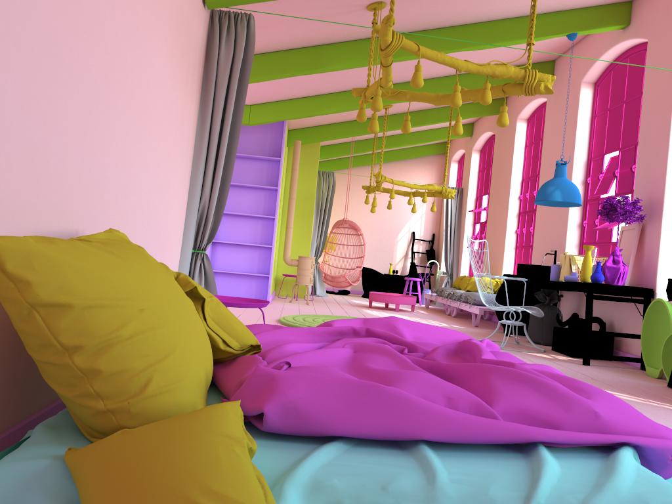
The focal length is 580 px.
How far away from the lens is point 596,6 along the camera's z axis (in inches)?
265

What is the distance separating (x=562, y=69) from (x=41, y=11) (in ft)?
26.5

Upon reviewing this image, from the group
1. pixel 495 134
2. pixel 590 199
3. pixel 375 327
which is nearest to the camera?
pixel 375 327

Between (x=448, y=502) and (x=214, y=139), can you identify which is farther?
(x=214, y=139)

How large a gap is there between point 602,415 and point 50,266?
178 cm

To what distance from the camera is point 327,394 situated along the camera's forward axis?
5.79 feet

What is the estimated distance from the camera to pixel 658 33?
20.3ft

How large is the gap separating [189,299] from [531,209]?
8518mm

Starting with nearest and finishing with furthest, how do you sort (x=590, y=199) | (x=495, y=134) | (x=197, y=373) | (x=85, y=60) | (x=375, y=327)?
(x=197, y=373) → (x=85, y=60) → (x=375, y=327) → (x=590, y=199) → (x=495, y=134)

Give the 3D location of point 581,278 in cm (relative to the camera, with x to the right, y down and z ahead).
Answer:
(255, 21, 605)

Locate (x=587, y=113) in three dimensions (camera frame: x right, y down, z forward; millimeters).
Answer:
(3406, -1970, 7877)

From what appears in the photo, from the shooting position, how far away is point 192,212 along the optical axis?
4618 millimetres

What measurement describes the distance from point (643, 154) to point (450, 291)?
16.5ft

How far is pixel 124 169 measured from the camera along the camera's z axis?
2936 mm

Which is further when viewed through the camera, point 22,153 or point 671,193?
point 671,193

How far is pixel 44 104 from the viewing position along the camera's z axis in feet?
6.55

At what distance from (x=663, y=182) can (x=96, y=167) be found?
5463 millimetres

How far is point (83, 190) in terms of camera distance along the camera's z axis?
2413mm

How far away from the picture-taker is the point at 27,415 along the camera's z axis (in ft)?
6.86

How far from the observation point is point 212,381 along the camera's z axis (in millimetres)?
2448

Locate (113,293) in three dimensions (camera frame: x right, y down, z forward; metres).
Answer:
(-0.62, 0.10, 1.61)

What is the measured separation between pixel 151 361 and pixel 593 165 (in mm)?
7441

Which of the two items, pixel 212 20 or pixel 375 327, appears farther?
pixel 212 20
